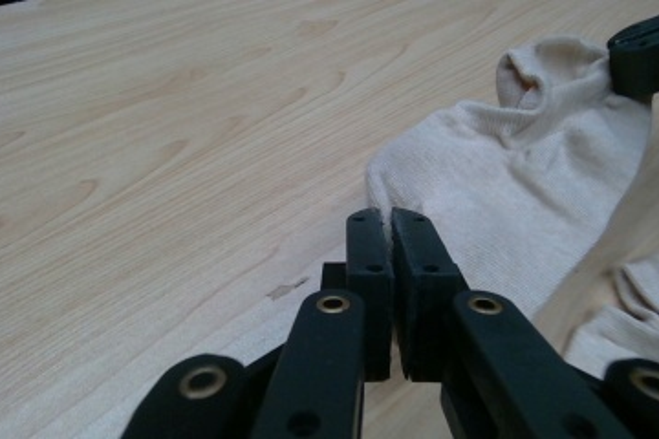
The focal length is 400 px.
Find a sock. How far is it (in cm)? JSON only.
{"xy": [515, 171], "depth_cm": 13.7}
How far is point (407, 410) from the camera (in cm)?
14.2
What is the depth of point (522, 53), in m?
0.170
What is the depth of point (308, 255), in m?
0.181
